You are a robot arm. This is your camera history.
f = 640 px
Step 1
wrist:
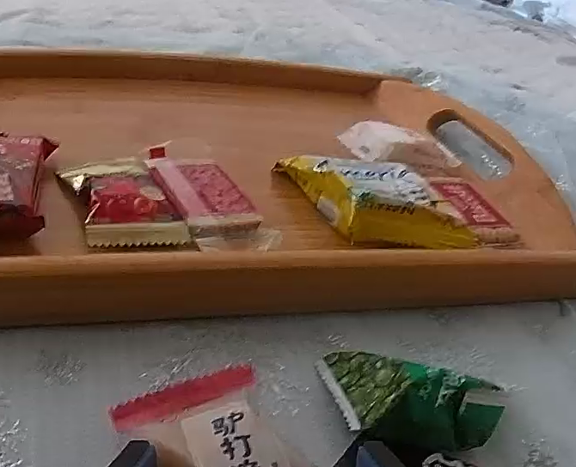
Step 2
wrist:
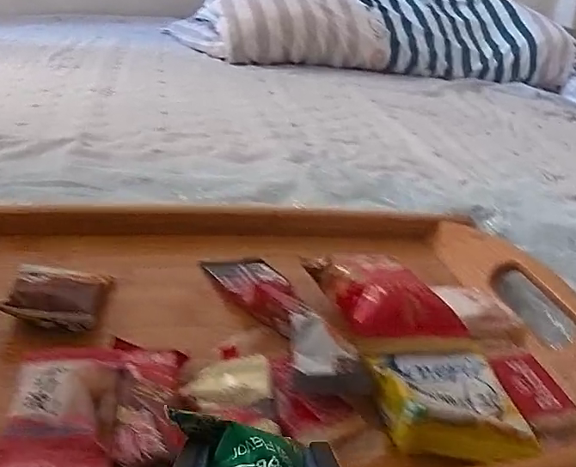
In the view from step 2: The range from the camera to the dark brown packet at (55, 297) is 29 cm.
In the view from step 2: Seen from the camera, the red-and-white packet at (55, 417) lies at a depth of 22 cm.
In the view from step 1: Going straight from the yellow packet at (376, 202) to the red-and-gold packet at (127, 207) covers 11 cm.
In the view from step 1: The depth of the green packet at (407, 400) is 18 cm.
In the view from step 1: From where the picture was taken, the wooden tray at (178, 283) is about 22 cm away.
